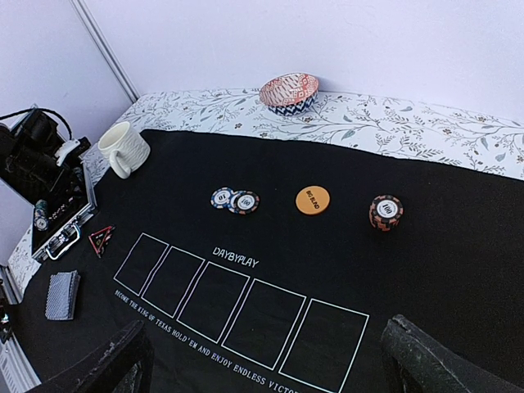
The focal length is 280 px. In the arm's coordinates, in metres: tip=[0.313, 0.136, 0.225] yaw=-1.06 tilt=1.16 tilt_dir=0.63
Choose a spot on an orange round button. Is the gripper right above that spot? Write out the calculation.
Orange round button: pixel (312, 201)
Where the gripper would land: (322, 371)
Error right in the image ≈ 0.012 m, ignoring height (the point only appears left of the landing spot because of the viewpoint)
Error up in the image ≈ 0.226 m
Image right, in the arm's axes = (cos(yaw), sin(yaw)) = (cos(-1.06), sin(-1.06)) = (0.489, -0.872)
Image up, in the arm's axes = (-sin(yaw), cos(yaw)) = (0.872, 0.489)
Move = error right × image right + error up × image up = 0.012 × (0.489, -0.872) + 0.226 × (0.872, 0.489) = (0.203, 0.100) m
Target = tip + move = (0.313, 0.136) + (0.203, 0.100) = (0.516, 0.236) m
Distance to move = √(0.203² + 0.100²) = 0.226 m
Lined up (within 0.02 m)? 0.226 ≥ 0.02, so no
